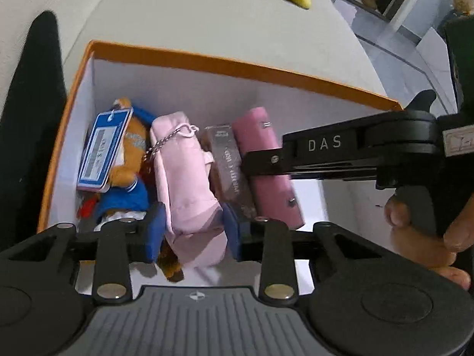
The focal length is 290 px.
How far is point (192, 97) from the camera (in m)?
0.217
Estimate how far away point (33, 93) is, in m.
0.231
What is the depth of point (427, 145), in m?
0.096
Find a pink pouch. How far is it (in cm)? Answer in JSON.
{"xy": [198, 220], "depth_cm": 15.0}
